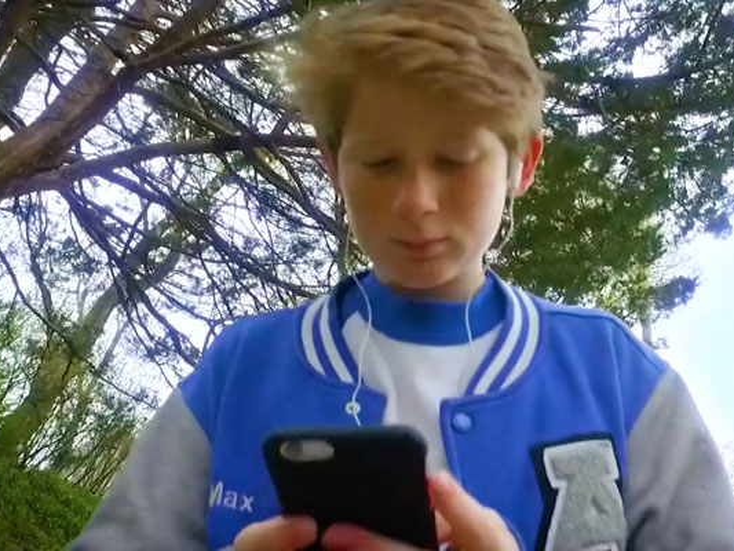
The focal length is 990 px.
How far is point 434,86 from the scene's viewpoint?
0.70 meters

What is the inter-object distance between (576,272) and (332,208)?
699 millimetres

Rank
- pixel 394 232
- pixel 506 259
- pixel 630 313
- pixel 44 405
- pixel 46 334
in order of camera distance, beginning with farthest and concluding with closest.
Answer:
1. pixel 44 405
2. pixel 46 334
3. pixel 630 313
4. pixel 506 259
5. pixel 394 232

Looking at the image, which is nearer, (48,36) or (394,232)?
(394,232)

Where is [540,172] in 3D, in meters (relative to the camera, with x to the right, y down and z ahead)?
(0.39, -0.23, 2.21)

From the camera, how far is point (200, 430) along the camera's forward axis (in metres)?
0.78

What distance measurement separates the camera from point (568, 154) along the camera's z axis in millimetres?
2219

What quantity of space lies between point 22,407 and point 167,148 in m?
2.80

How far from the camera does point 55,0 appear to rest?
2073 mm

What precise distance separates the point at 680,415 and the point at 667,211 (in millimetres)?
1807

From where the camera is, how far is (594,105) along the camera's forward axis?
229 centimetres

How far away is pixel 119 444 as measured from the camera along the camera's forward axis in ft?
18.0

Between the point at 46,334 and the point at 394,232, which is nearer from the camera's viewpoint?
the point at 394,232

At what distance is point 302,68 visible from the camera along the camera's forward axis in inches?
32.3

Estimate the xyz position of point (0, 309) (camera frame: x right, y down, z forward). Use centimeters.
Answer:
(-164, 15, 443)

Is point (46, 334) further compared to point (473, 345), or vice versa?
point (46, 334)

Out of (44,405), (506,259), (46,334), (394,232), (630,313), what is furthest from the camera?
(44,405)

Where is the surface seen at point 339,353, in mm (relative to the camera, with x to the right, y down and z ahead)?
(-22, 62, 781)

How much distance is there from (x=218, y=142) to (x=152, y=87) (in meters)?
0.30

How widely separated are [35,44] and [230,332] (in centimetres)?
209

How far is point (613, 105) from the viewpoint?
7.57 ft

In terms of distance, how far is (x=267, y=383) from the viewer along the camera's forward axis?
780 millimetres

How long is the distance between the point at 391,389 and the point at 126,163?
2070mm
